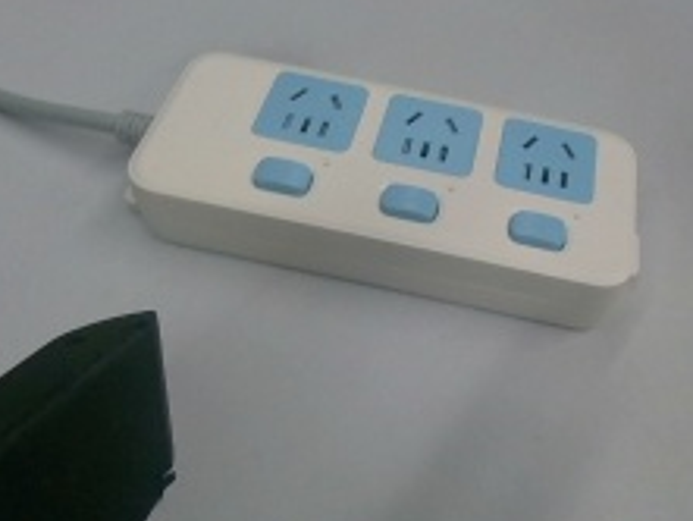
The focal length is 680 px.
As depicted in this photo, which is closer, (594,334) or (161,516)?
(161,516)

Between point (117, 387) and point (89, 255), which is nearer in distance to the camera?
point (117, 387)

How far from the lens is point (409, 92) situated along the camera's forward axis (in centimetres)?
25.5

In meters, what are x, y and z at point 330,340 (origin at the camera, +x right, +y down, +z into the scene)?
(-0.005, 0.026, 0.226)

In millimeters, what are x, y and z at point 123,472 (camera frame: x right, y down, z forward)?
(-25, 24, 81)

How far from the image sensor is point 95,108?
29.1 centimetres

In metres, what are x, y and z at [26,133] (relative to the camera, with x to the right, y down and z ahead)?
(-0.121, -0.048, 0.281)

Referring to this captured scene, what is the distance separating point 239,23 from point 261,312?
156mm

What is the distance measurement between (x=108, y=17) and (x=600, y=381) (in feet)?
0.868

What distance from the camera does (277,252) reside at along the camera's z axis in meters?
0.235

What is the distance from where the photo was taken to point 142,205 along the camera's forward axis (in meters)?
0.236

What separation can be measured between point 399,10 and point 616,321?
186 mm

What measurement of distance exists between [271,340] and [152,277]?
0.048 meters

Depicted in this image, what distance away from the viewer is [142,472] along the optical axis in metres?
0.084

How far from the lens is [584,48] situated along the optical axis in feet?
1.034

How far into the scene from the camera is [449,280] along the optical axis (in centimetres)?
22.1

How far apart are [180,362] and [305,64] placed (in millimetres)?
149

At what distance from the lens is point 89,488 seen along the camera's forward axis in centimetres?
7.5

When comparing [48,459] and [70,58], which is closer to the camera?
[48,459]

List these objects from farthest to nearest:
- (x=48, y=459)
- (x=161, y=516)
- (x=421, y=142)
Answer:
(x=421, y=142) → (x=161, y=516) → (x=48, y=459)

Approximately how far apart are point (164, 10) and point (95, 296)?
156 mm

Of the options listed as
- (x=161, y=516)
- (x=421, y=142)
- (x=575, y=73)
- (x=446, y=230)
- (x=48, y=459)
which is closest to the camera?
(x=48, y=459)

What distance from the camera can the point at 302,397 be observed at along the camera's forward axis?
214mm
